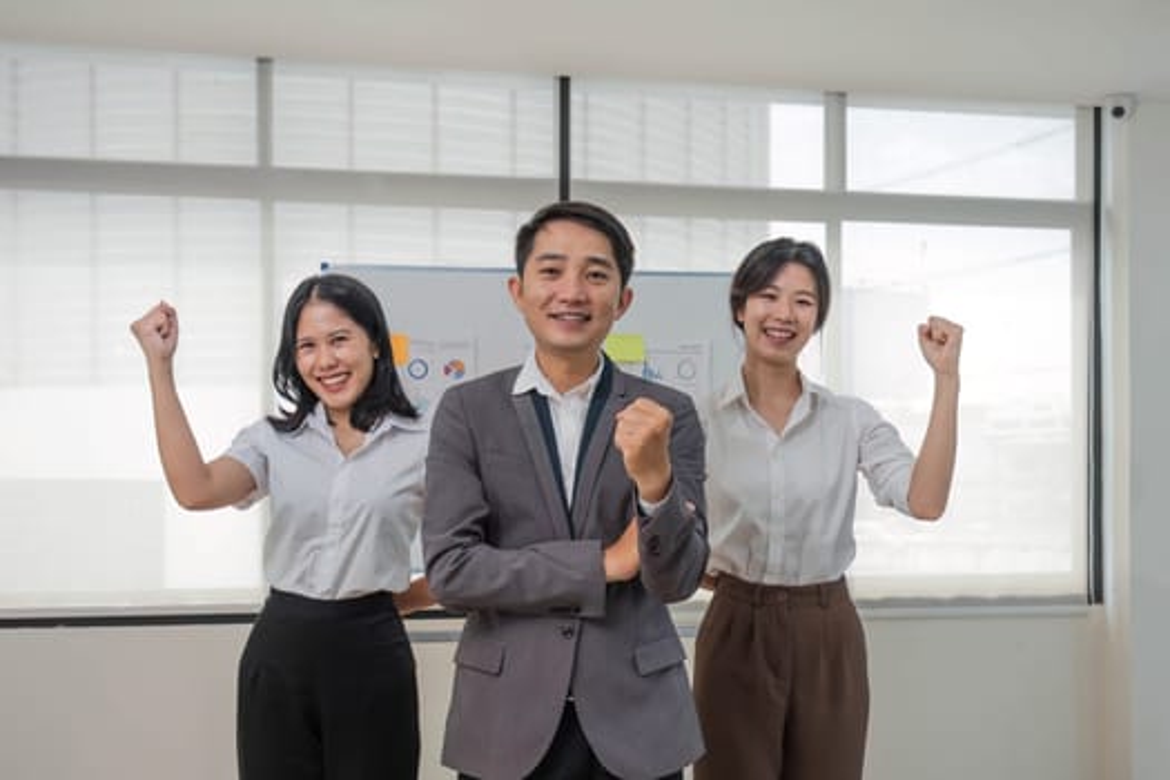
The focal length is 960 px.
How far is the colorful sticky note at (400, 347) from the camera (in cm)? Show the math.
Edge pixels: (400, 332), (400, 366)
Real span ≈ 12.2 cm
Apparent span = 366 − 332 = 34 px
Distance from the camera = focal length × real span / apparent span = 960 × 12.2 / 34 = 344.5 cm
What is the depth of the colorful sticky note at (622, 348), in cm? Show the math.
Edge pixels: (604, 348), (646, 348)
Real span ≈ 15.2 cm
Apparent span = 646 − 604 = 42 px
Distance from the camera = focal length × real span / apparent span = 960 × 15.2 / 42 = 347.4 cm
